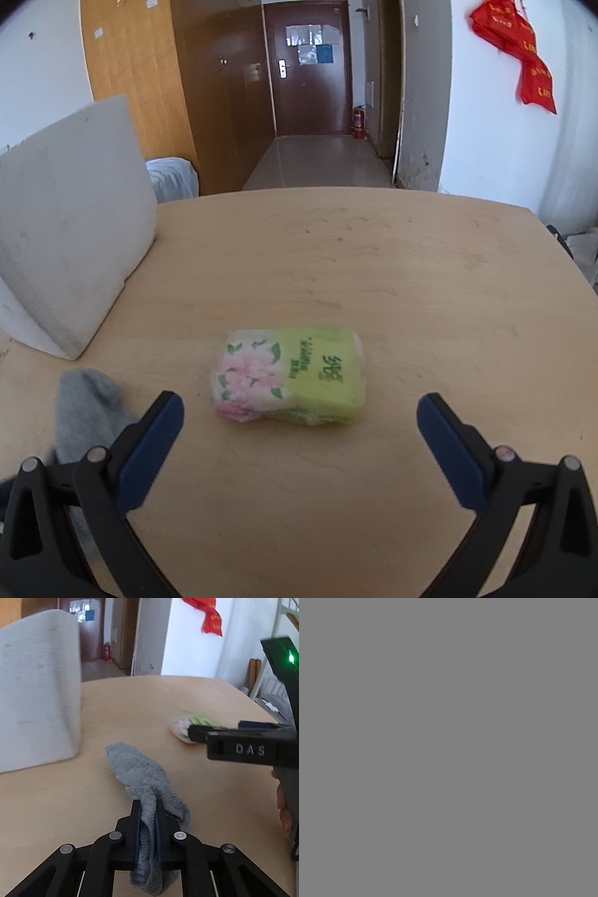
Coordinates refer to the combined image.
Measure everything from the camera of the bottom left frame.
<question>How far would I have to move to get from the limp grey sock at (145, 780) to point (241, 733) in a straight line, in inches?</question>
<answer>I get 3.3 in.</answer>
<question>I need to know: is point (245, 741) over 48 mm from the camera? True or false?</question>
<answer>True.</answer>
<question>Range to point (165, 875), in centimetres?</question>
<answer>Maybe 7.8 cm.</answer>
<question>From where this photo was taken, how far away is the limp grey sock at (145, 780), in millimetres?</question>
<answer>127 mm or so.</answer>
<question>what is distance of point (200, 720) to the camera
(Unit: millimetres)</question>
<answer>228 mm or so.</answer>
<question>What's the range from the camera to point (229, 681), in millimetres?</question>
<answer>It's roughly 1805 mm from the lens.</answer>
